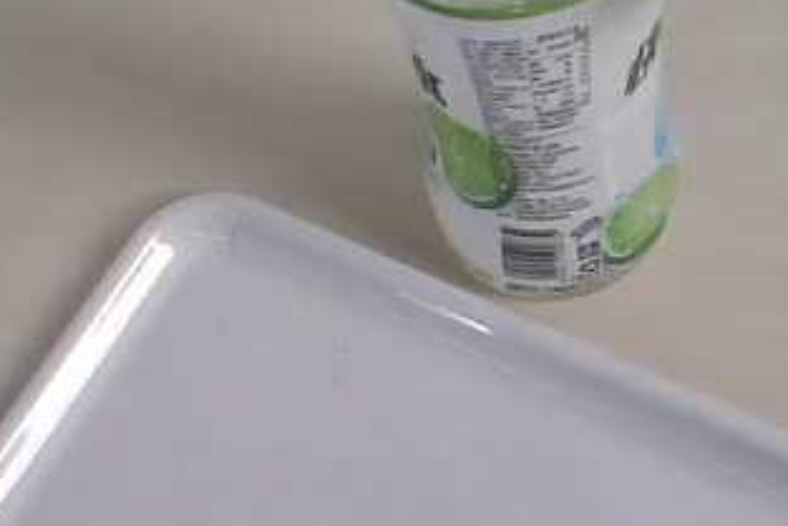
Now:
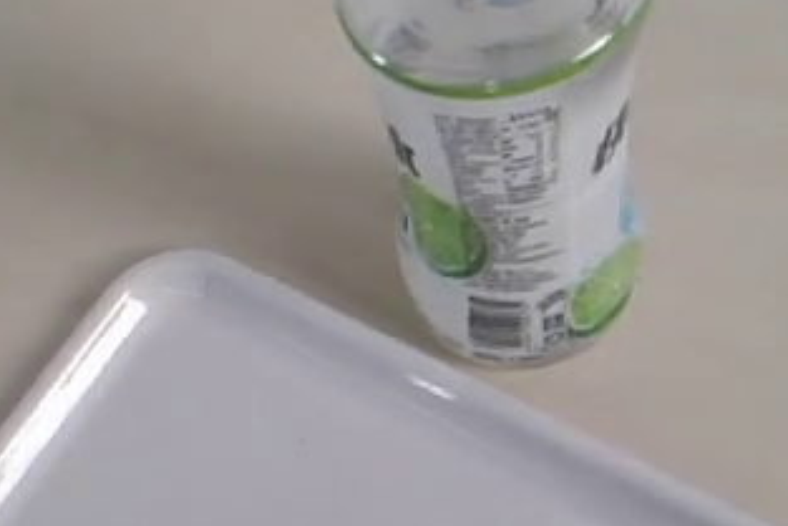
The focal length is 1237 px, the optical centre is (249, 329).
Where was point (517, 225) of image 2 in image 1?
[548, 151]
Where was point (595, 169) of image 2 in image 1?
[628, 91]
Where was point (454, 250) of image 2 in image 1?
[484, 180]
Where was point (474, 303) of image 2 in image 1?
[506, 234]
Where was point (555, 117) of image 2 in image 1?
[584, 36]
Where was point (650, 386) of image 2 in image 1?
[689, 311]
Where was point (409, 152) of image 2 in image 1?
[434, 80]
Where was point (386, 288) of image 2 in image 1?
[416, 222]
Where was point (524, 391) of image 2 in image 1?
[561, 321]
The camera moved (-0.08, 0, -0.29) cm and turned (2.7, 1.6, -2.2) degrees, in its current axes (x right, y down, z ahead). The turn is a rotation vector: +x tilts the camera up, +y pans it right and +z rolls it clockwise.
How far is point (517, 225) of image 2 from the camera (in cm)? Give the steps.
Same point in image 1: (548, 151)
Lens distortion: small
With the camera's turn undone = (548, 151) rotated by (-2.7, -1.6, 2.2) degrees = (516, 222)
Shift in y = 222 − 225 = -3 px, too small to triangulate
Estimated depth ≈ 31.9 cm
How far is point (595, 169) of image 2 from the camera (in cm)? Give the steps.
Same point in image 1: (628, 91)
Lens distortion: small
With the camera's turn undone = (628, 91) rotated by (-2.7, -1.6, 2.2) degrees = (595, 166)
Shift in y = 166 − 169 = -3 px, too small to triangulate
Estimated depth ≈ 30.5 cm
